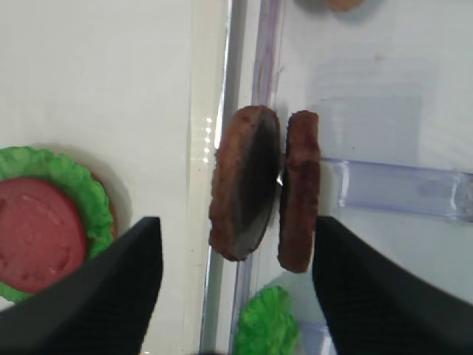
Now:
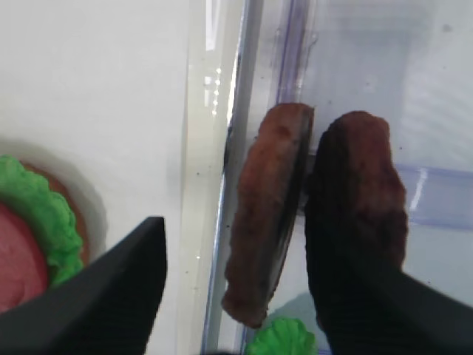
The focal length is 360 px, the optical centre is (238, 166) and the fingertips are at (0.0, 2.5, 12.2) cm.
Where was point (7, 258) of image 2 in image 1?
[58, 229]
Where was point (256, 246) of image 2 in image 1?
[225, 190]
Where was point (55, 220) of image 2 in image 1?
[94, 202]
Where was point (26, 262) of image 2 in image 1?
[73, 233]
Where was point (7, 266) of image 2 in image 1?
[58, 235]
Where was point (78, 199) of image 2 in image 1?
[111, 189]
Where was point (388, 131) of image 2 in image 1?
[316, 119]
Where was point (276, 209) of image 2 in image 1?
[238, 166]
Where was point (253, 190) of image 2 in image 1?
[223, 153]
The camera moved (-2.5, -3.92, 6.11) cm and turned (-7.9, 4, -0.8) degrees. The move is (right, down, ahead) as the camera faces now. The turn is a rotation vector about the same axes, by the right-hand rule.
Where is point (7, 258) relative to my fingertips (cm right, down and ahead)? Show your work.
In image 1: (58, 229)
Lens distortion: small
Without the rotation = (58, 229) rotated by (7.9, -4, 0.8) degrees = (28, 177)
Parallax in y = 177 − 258 = -81 px
Pixels from centre = 177 − 166 = 11 px
Depth = (focal length × move down − pixels from centre × move ahead) ÷ parallax = (360 × (-3.92) − 11 × 6.11) ÷ (-81) = (-1411.2 − 67.21) ÷ (-81) = -1478.41 ÷ (-81) = 18.3 cm
Right of the camera = (x − centre x) × depth ÷ focal length = (7 − 238) × 18.3 ÷ 360 = -11.7 cm
Down from the camera = (y − centre y) × depth ÷ focal length = (258 − 166) × 18.3 ÷ 360 = 4.7 cm
From the fingertips = (right, down, depth) − fingertips = (-11.7, 4.7, 18.3) − (0.0, 2.5, 12.2) = (-11.7, 2.2, 6.1) cm
Would the fingertips close on that exact spot? no
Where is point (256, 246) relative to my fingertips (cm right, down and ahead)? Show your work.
In image 1: (225, 190)
Lens distortion: small
Without the rotation = (225, 190) rotated by (7.9, -4, 0.8) degrees = (200, 140)
Parallax in y = 140 − 246 = -106 px
Pixels from centre = 140 − 166 = -26 px
Depth = (focal length × move down − pixels from centre × move ahead) ÷ parallax = (360 × (-3.92) − (-26) × 6.11) ÷ (-106) = (-1411.2 − (-158.86)) ÷ (-106) = -1252.34 ÷ (-106) = 11.8 cm
Right of the camera = (x − centre x) × depth ÷ focal length = (256 − 238) × 11.8 ÷ 360 = 0.6 cm
Down from the camera = (y − centre y) × depth ÷ focal length = (246 − 166) × 11.8 ÷ 360 = 2.6 cm
From the fingertips = (right, down, depth) − fingertips = (0.6, 2.6, 11.8) − (0.0, 2.5, 12.2) = (0.6, 0.1, -0.4) cm
Would the fingertips close on that exact spot? yes
